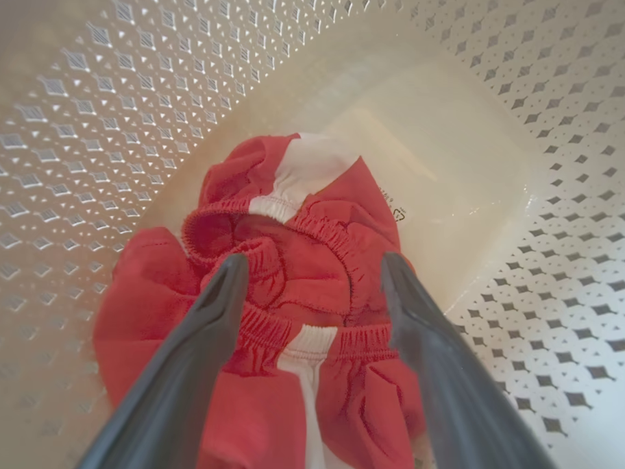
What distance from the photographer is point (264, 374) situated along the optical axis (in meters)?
0.13

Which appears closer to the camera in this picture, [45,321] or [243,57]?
[45,321]

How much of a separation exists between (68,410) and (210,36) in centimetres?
17.0

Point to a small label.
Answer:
(399, 212)

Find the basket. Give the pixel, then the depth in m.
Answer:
(94, 123), 0.139 m

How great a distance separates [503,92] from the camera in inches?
7.34

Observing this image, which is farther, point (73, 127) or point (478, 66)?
point (478, 66)

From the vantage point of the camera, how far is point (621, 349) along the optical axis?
11.6cm

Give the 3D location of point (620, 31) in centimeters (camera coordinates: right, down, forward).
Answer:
(12.3, -8.1, 12.1)

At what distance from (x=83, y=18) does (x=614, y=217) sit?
0.23 m

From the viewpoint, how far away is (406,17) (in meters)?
0.18

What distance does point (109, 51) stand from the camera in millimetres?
123

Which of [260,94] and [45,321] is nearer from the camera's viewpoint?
[45,321]

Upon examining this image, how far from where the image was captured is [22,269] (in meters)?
0.14

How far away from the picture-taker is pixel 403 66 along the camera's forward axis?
214mm

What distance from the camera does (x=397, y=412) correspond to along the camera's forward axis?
12.9 cm

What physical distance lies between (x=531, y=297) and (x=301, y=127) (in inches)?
6.55

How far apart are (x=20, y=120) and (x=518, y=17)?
0.697 ft

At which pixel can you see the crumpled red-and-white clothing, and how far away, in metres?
[292,192], 0.152 metres

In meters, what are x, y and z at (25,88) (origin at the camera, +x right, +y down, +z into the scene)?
(-0.097, -0.049, 0.111)
